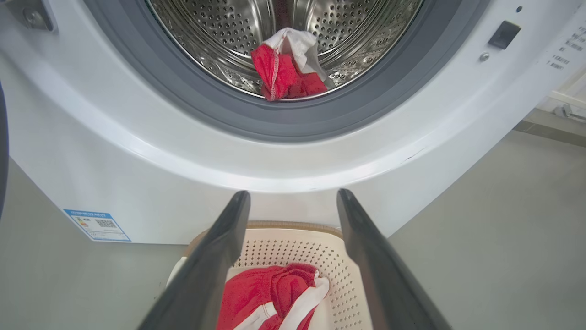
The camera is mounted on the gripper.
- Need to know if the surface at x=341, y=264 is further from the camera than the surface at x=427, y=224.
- No.
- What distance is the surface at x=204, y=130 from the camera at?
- 26.7 centimeters.
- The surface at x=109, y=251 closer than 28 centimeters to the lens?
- No.
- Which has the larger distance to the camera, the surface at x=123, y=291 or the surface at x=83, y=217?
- The surface at x=123, y=291.
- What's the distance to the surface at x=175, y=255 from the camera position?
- 45.9 centimeters.
